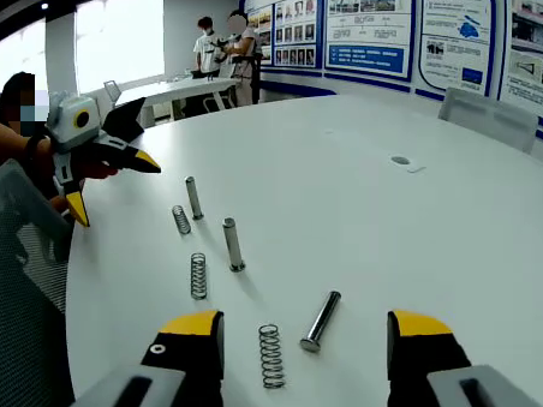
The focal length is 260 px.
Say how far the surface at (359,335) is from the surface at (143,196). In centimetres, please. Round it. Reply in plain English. Measured in 3D, the distance from the surface at (359,335) to the surface at (143,196) is 37 centimetres.
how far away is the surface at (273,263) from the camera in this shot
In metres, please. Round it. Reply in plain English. From the lens, the surface at (273,263) is about 0.25 metres away.
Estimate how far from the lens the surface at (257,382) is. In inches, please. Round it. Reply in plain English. The camera sees the surface at (257,382) at a depth of 6 inches.
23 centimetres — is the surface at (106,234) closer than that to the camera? no
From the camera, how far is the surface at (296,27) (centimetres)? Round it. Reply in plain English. The distance from the camera to the surface at (296,27) is 277 centimetres.
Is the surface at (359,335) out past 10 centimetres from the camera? yes
